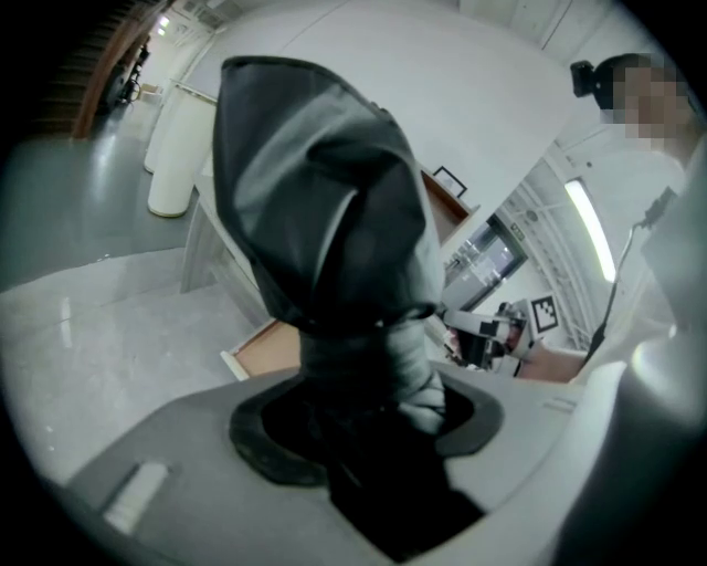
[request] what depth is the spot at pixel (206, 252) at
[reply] Seen from the camera, the spot at pixel (206, 252) lies at a depth of 719mm.
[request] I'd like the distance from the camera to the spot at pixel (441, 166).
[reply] In this image, the depth of the spot at pixel (441, 166) is roughly 606mm.
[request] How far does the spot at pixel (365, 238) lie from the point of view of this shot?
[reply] Looking through the camera, the spot at pixel (365, 238) is about 68mm away.
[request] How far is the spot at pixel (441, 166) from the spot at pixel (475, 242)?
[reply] The straight-line distance between the spot at pixel (441, 166) and the spot at pixel (475, 242) is 3139mm.
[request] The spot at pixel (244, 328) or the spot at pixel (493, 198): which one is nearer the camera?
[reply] Between the spot at pixel (244, 328) and the spot at pixel (493, 198), the one that comes first in depth is the spot at pixel (493, 198).
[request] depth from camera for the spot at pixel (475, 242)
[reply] From the viewpoint of this photo, the spot at pixel (475, 242) is 2980mm away.
